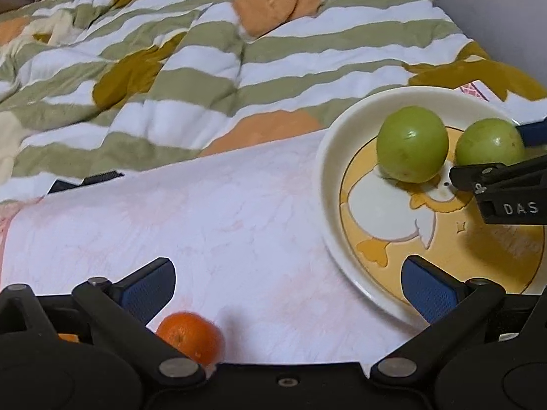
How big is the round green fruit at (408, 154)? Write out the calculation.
Real span ≈ 5.2 cm
Opposite edges: (401, 181), (423, 107)
Span in pixels = √((423 − 401)² + (181 − 107)²) = 77 px
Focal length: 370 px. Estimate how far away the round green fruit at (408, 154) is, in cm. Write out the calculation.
Depth = focal length × real span ÷ span in pixels = 370 × 5.2 ÷ 77 = 25.0 cm
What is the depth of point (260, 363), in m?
0.20
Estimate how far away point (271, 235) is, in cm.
24.5
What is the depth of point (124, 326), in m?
0.07
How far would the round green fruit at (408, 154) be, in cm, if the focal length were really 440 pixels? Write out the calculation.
Depth = focal length × real span ÷ span in pixels = 440 × 5.2 ÷ 77 = 29.7 cm
